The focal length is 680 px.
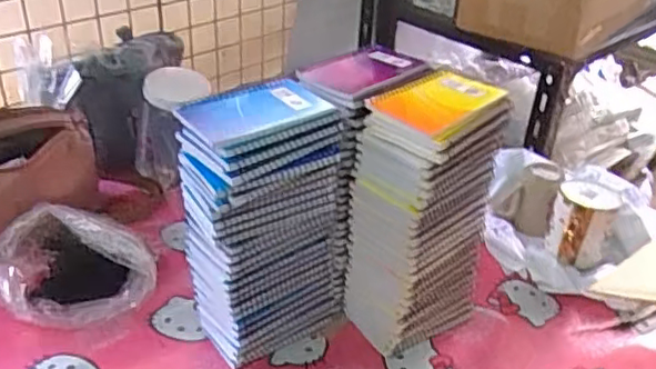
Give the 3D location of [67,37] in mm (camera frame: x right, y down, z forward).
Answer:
(-399, -225, 1029)

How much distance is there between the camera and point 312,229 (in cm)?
71.3

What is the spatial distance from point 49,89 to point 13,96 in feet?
0.25

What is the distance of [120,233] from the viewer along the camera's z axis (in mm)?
807

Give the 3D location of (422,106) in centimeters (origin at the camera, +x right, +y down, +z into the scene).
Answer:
(9.2, -7.6, 65.6)

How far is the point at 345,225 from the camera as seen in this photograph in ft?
2.44

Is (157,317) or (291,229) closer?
(291,229)

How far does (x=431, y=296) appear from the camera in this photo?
29.37 inches

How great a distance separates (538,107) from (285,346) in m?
0.61

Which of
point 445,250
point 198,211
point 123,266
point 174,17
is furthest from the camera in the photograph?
point 174,17

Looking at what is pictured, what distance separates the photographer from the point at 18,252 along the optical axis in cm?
79.4

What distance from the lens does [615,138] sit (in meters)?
1.27

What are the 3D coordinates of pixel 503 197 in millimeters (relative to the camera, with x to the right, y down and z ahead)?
(248, 18, 958)

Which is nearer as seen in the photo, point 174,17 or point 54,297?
point 54,297

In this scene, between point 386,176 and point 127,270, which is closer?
point 386,176

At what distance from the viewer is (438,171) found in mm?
638

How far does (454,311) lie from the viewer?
2.598 feet

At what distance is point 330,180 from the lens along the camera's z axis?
687mm

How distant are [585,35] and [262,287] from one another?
683 millimetres

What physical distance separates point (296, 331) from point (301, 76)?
28.5cm

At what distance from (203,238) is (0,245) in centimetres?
28.6

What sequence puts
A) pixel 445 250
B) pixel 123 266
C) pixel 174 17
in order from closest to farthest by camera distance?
1. pixel 445 250
2. pixel 123 266
3. pixel 174 17

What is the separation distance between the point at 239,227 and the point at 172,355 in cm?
20.6
